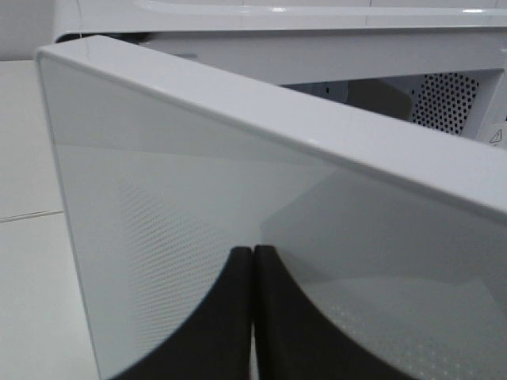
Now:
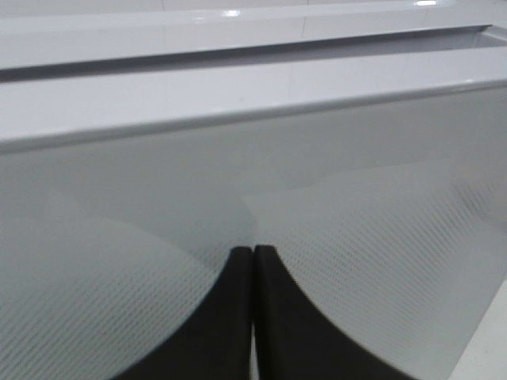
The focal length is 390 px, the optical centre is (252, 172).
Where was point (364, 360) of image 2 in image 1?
on the gripper
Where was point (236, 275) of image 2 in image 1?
on the gripper
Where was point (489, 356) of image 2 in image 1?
out of view
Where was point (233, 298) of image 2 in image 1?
on the gripper
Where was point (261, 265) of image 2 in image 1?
on the gripper
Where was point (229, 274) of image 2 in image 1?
on the gripper
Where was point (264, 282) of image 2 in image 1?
on the gripper
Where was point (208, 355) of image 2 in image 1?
on the gripper
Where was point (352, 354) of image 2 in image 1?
on the gripper
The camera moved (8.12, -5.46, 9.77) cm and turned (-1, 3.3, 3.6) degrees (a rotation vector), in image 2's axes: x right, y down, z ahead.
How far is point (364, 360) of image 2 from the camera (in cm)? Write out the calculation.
Same point in image 1: it moves with the camera, so can't triangulate
Estimated depth ≈ 6.4 cm
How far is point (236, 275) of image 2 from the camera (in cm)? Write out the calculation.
Same point in image 1: it moves with the camera, so can't triangulate
Estimated depth ≈ 9.7 cm
